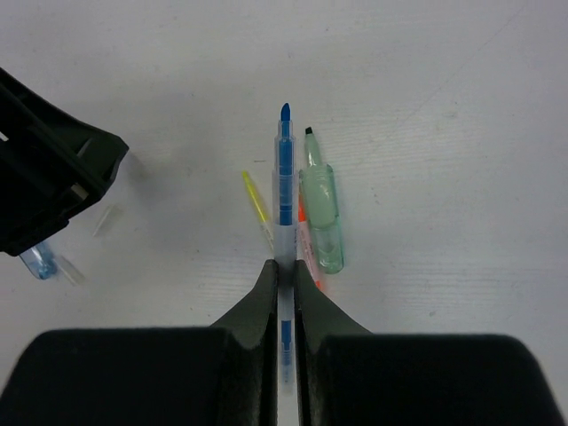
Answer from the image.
What is the depth value of the green highlighter at (x=320, y=217)? Roughly is fine.
Answer:
Roughly 266 mm.
Depth to the blue marker at (x=284, y=169), please. Roughly is fine.
Answer:
Roughly 126 mm.
Say which is nearer to the lens: the surface at (x=471, y=160) or the surface at (x=196, y=166).
Answer:
The surface at (x=471, y=160).
Q: distance between the surface at (x=196, y=166) and the green highlighter at (x=320, y=217)? Roughly is fine.
Answer:
Roughly 116 mm.
Depth estimate for the slim yellow marker at (x=256, y=197), please. Roughly is fine.
Answer:
Roughly 287 mm.
How far into the scene is the surface at (x=208, y=266), counting from the camera? Roughly is fine.
Answer:
Roughly 300 mm.
For the log: distance between the blue marker at (x=284, y=169) and the slim yellow marker at (x=256, y=197)? Roughly is fine.
Answer:
Roughly 163 mm.
distance camera the surface at (x=405, y=51)
Roughly is fine.
Answer:
Roughly 260 mm.
